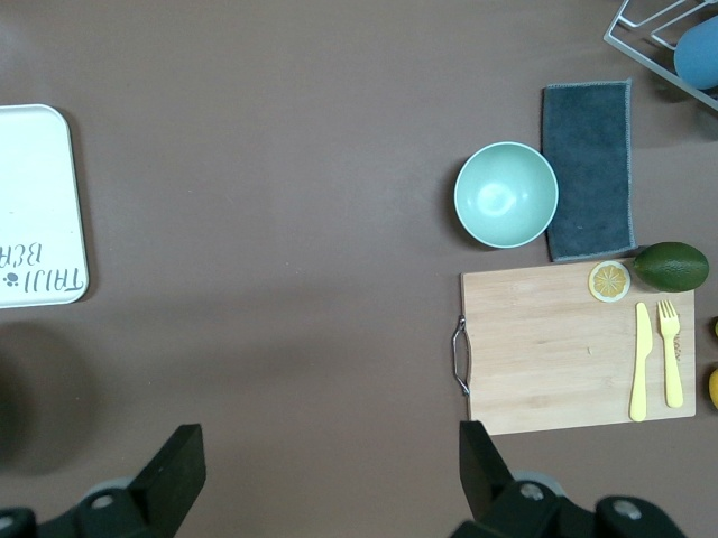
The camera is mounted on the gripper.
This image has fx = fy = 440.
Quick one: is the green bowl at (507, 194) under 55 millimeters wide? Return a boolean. False
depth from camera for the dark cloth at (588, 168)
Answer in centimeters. 59.5 centimeters
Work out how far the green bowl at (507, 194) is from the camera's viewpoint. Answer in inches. 23.0 inches
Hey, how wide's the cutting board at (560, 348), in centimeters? 32.3 centimeters
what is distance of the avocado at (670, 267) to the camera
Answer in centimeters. 54.1 centimeters
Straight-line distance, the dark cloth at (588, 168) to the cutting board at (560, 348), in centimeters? 25.3 centimeters
